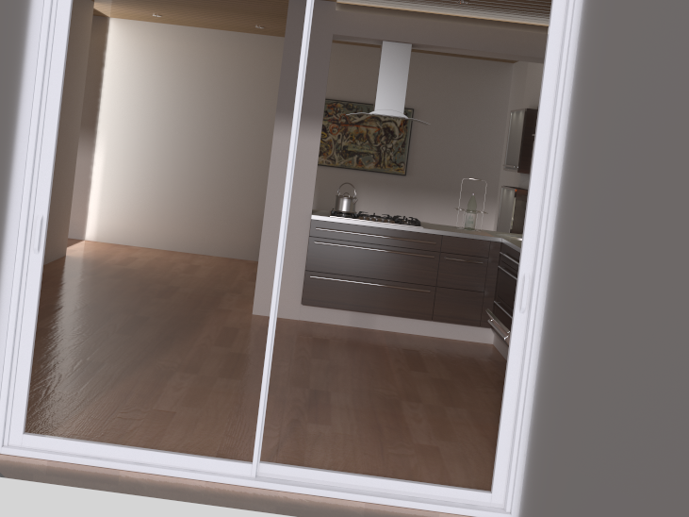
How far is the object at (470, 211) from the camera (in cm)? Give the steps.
Edge pixels: (473, 194), (467, 229)
Actual size ≈ 31.4 cm
Size in pixels = √((473 − 467)² + (229 − 194)²) = 36 px
Focal length ≈ 840 px
Depth = focal length × actual size ÷ size in pixels = 840 × 31.4 ÷ 36 = 732.7 cm
